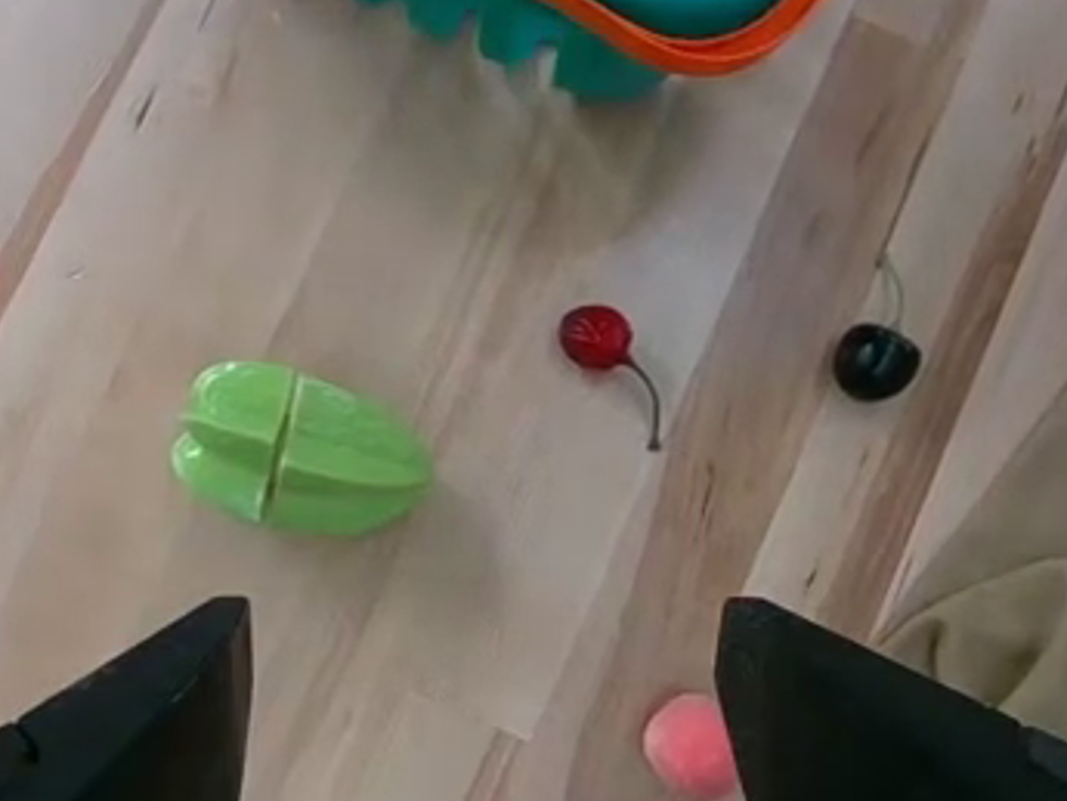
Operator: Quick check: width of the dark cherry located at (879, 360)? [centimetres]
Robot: 2.5 cm
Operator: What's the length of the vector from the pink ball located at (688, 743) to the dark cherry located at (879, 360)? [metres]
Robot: 0.136 m
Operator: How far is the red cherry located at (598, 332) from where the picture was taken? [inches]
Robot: 12.8 in
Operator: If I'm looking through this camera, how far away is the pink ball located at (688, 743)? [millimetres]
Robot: 303 mm
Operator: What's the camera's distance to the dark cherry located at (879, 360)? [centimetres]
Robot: 31.9 cm
